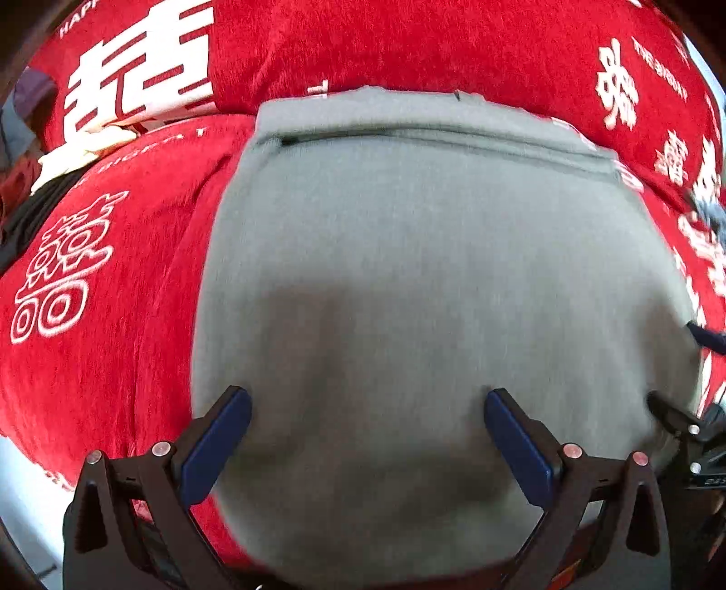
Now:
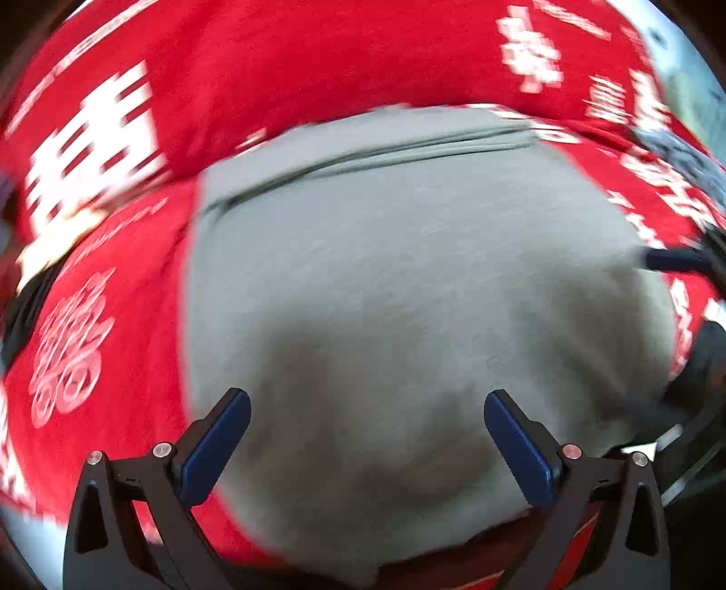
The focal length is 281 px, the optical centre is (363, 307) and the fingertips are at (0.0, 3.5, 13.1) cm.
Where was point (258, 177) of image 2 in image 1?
[329, 122]
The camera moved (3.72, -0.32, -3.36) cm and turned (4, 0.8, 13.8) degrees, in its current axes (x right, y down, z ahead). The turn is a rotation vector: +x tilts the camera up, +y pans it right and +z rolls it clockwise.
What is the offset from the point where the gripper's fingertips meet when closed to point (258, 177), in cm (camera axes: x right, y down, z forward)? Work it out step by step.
Same point in image 1: (329, 122)
Lens distortion: too large to triangulate
Estimated depth ≈ 26.4 cm
Right of the camera ≈ -11.2 cm
Down from the camera ≈ -14.0 cm
From the fingertips = (right, down, depth) - fingertips = (-11.2, -14.0, 26.4) - (0.0, 3.5, 13.1) = (-11.2, -17.5, 13.3) cm
Would closing now pinch that exact spot? no
